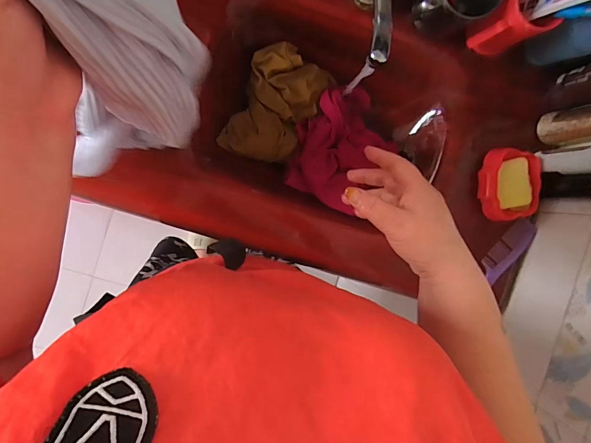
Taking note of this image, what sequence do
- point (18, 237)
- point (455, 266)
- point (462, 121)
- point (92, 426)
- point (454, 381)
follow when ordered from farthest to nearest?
point (462, 121)
point (455, 266)
point (454, 381)
point (18, 237)
point (92, 426)

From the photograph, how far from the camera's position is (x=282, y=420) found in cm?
19.7

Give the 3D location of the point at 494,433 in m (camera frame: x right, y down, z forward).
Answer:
(0.123, 0.133, 0.246)

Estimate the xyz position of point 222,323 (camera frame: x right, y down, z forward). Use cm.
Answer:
(-4.6, 6.2, 21.7)

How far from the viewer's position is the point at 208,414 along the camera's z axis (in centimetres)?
18.1

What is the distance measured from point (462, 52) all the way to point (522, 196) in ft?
0.865

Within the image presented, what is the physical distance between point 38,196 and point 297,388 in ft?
0.619

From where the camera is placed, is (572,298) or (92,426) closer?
(92,426)

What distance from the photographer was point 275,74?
613 millimetres

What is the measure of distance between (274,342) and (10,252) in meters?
0.170

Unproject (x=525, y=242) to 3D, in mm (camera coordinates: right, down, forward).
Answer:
(395, 36, 677)

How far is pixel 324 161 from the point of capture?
63.3 centimetres

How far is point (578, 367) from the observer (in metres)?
0.554

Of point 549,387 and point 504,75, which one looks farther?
point 504,75

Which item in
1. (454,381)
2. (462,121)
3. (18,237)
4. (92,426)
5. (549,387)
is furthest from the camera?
(462,121)

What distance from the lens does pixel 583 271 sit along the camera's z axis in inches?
23.11

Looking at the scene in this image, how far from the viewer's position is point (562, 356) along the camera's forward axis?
0.575 m

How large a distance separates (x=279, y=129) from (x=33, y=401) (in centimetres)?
53.9

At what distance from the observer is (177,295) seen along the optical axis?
22.1 cm

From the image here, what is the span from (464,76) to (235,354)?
24.33 inches

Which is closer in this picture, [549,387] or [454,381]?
[454,381]

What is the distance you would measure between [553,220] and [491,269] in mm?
126

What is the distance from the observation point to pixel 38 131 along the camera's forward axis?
17.1 cm
